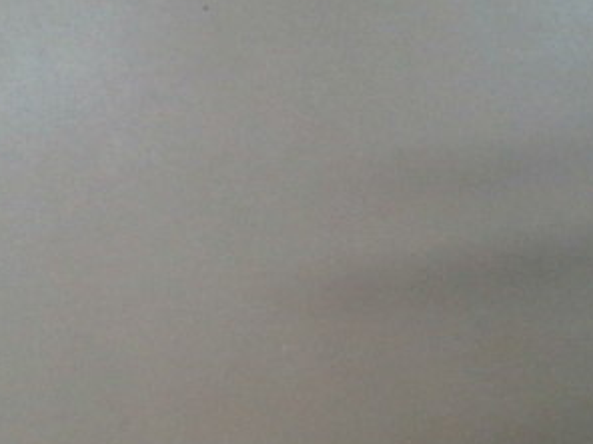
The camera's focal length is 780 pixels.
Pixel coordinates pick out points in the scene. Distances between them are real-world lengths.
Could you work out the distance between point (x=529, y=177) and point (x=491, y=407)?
7.3 inches

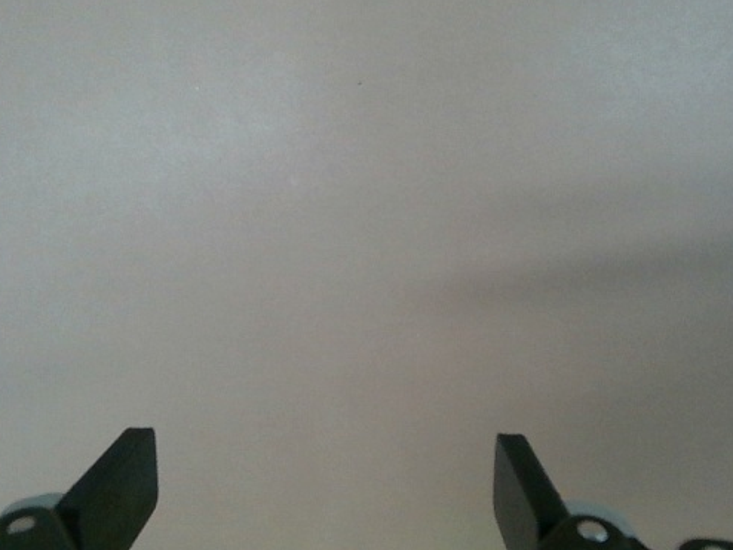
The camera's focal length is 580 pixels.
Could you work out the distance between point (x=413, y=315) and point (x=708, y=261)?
12.4 inches

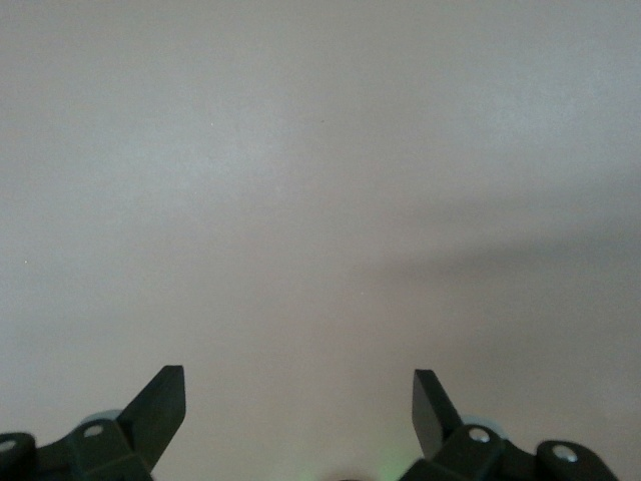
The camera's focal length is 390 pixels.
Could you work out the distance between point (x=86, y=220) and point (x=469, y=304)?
24.5 inches

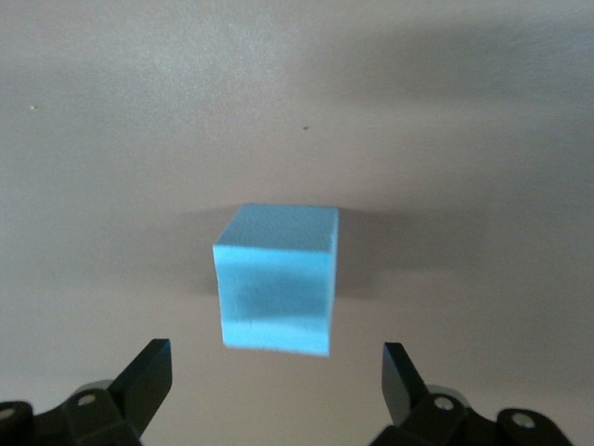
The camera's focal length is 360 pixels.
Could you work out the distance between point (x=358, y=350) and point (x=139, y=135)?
7.9 inches

